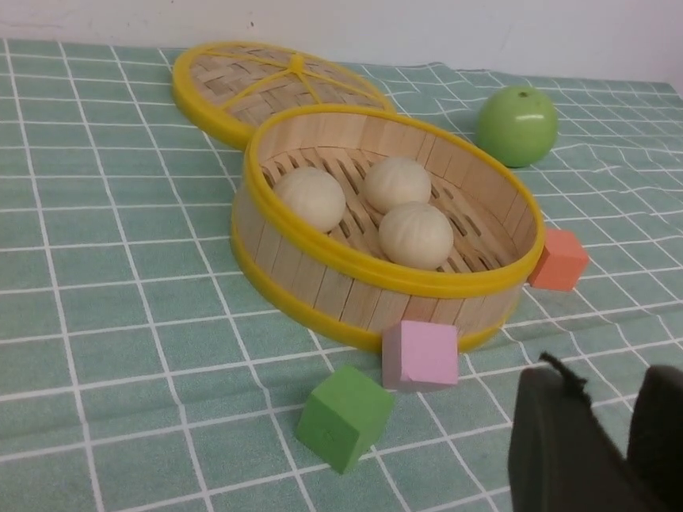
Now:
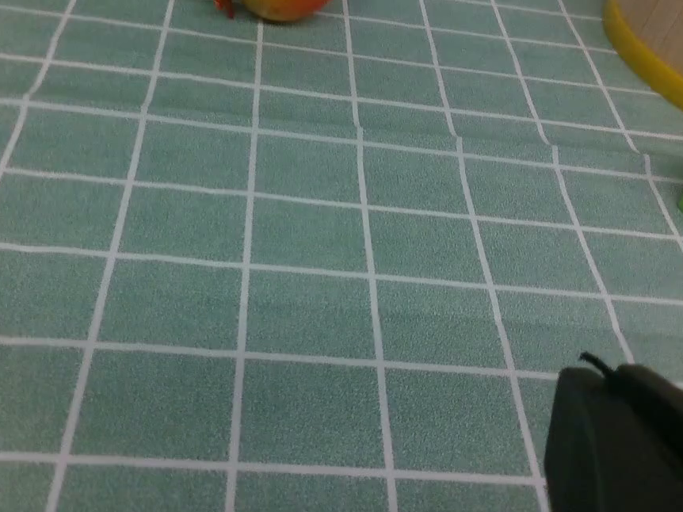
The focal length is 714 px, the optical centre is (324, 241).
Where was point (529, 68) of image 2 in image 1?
[160, 312]
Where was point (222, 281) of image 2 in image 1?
out of view
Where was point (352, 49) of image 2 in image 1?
out of view
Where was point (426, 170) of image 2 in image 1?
[53, 472]
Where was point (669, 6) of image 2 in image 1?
[270, 240]
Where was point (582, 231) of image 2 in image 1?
[210, 495]
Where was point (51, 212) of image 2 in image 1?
out of view
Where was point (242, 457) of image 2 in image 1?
out of view
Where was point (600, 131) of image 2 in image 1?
[227, 370]
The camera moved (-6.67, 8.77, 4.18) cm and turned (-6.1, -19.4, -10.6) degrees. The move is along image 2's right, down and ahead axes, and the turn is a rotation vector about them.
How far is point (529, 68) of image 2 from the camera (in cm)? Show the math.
Same point in image 1: (160, 312)
Lens distortion: small
Without the rotation = (160, 312) rotated by (6.1, 19.4, 10.6) degrees = (401, 226)
Shift in y = 226 - 68 = 158 px
Pixels from centre = 226 - 241 = -15 px
Depth = (focal length × move down - pixels from centre × move ahead) / shift = (714 × 8.77 - (-15) × 4.18) / 158 = (6261.78 - (-62.7)) / 158 = 6324.48 / 158 = 40.0 cm
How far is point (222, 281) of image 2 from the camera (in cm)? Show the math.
Same point in image 1: out of view, so can't triangulate
Depth ≈ 25.7 cm
